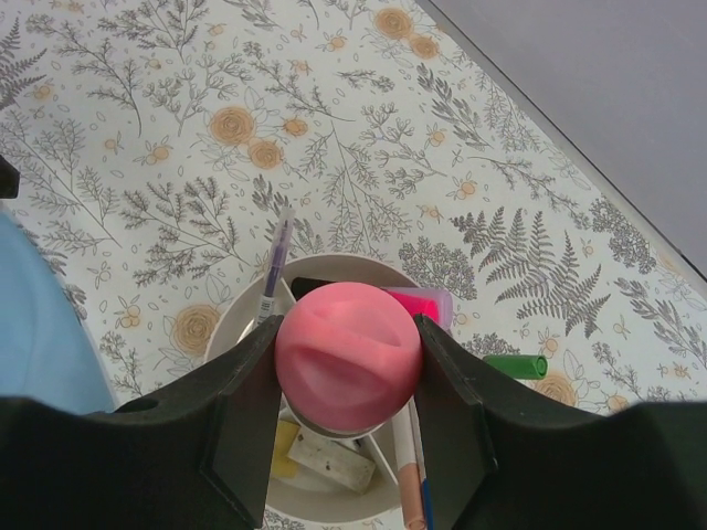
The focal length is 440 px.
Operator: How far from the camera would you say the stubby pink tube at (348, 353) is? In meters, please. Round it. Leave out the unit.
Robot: 0.12
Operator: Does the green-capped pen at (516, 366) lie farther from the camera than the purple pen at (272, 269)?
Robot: nope
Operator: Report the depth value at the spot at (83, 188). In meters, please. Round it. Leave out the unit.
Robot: 0.35
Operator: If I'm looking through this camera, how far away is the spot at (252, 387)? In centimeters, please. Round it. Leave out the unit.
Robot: 9
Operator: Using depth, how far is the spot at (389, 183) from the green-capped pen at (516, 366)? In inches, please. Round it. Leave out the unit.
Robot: 9
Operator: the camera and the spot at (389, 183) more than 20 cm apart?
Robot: yep
